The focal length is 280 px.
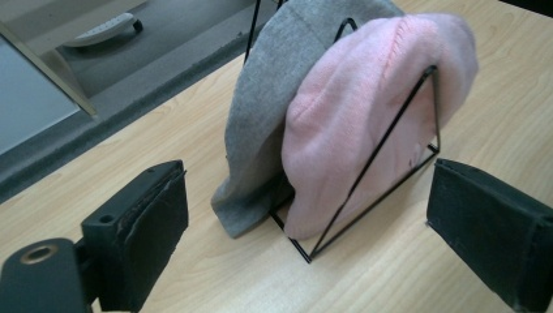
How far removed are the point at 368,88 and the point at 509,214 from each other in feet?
0.292

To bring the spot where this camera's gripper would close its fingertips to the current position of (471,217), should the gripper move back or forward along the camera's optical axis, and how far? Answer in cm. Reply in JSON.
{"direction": "back", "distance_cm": 3.5}

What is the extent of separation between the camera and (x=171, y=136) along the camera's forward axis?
38.5 centimetres

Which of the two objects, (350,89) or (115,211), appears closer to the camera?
(115,211)

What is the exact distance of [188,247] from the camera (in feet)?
0.979

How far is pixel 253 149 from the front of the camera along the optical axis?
192 millimetres

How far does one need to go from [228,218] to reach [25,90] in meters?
1.223

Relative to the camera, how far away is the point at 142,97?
1.311 metres

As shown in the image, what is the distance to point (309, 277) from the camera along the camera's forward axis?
10.50 inches

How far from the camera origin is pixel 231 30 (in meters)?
1.494

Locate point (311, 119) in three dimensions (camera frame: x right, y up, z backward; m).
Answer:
(0.021, 0.023, -0.174)

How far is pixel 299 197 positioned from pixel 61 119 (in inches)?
54.34

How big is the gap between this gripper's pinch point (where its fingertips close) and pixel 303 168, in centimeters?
7.2

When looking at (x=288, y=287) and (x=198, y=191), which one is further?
(x=198, y=191)

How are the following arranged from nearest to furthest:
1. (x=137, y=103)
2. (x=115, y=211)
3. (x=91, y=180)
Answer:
(x=115, y=211) → (x=91, y=180) → (x=137, y=103)

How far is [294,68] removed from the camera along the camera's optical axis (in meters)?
0.186

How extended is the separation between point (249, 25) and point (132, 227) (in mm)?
1602

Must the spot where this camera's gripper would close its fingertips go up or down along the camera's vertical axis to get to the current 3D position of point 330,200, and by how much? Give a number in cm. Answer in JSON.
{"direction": "down", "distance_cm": 2.3}

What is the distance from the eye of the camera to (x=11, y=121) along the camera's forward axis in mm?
1089

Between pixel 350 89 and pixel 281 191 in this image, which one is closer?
pixel 350 89

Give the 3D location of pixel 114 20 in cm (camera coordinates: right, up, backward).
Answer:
(-87.5, 73.2, -150.6)

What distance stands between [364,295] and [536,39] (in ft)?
1.378

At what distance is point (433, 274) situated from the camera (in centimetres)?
25.4

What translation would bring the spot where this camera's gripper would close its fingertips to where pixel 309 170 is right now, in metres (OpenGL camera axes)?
(0.011, -0.001, -0.068)

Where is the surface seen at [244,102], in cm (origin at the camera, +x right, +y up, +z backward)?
(-2.0, 3.3, -17.3)

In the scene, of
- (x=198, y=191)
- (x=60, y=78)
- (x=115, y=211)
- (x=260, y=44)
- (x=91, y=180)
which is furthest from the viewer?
(x=60, y=78)

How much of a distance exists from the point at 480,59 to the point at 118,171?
19.93 inches
